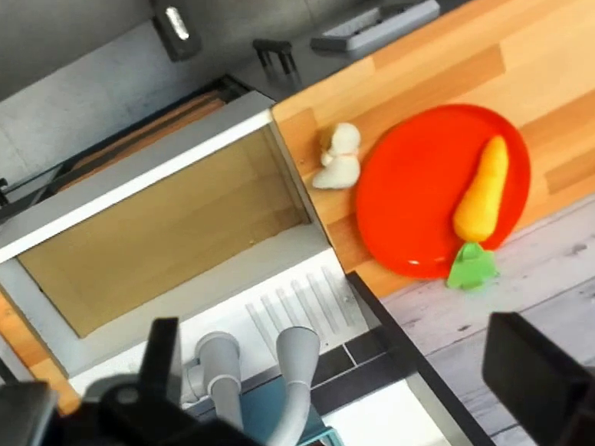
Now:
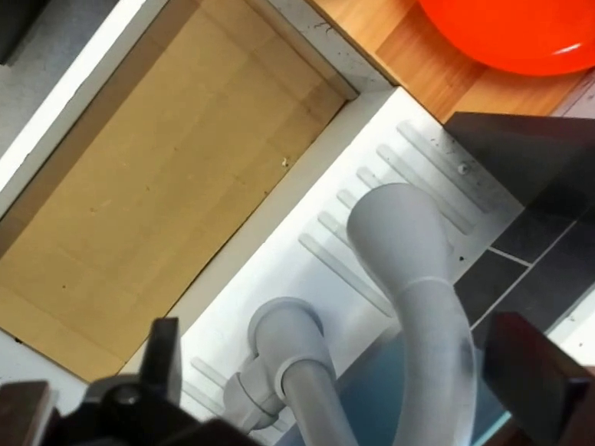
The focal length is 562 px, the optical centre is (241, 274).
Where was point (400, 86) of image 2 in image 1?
[332, 247]
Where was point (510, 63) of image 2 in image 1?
[388, 261]
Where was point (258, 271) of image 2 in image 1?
[217, 313]
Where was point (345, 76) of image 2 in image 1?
[307, 211]
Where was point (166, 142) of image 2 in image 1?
[186, 205]
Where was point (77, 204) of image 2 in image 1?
[115, 221]
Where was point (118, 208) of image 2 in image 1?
[140, 232]
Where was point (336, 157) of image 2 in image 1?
[283, 268]
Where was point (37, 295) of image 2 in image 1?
[65, 265]
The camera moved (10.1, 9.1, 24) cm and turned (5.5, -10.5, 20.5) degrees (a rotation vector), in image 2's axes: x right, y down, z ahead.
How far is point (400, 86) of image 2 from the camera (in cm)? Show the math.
Match in image 1: (332, 247)
Lens distortion: small
Corrected for the turn = (332, 247) rotated by (-5.5, 10.5, -20.5) degrees = (433, 250)
Disparity in y = 250 - 86 = 164 px
Pixels from centre = 250 - 274 = -24 px
Depth = (focal length * move down - pixels from centre * move ahead) / disparity = (562 * 9.1 - (-24) * 24) / 164 = (5114.2 - (-576)) / 164 = 5690.2 / 164 = 34.7 cm
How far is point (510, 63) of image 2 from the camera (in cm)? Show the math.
Match in image 1: (388, 261)
Lens distortion: small
Corrected for the turn = (388, 261) rotated by (-5.5, 10.5, -20.5) degrees = (497, 242)
Disparity in y = 242 - 63 = 179 px
Pixels from centre = 242 - 274 = -32 px
Depth = (focal length * move down - pixels from centre * move ahead) / disparity = (562 * 9.1 - (-32) * 24) / 179 = (5114.2 - (-768)) / 179 = 5882.2 / 179 = 32.9 cm
